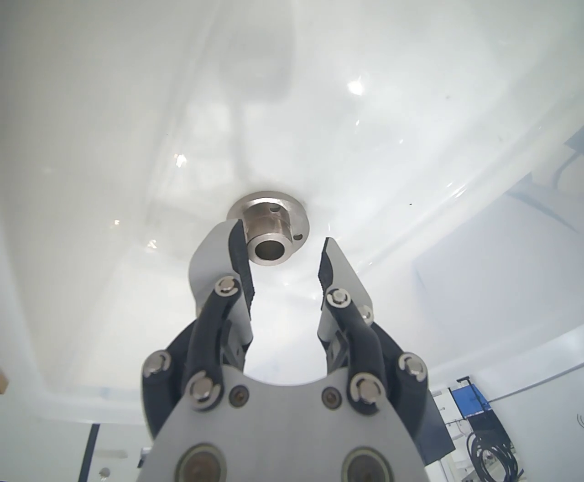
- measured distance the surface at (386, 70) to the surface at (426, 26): 0.023 metres
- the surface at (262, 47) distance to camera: 0.086 metres
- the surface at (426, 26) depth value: 0.085 metres
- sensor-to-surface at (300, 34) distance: 0.085 metres
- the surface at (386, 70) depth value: 0.096 metres
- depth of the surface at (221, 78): 0.092 metres
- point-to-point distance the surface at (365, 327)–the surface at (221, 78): 0.119 metres
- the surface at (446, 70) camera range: 0.098 metres
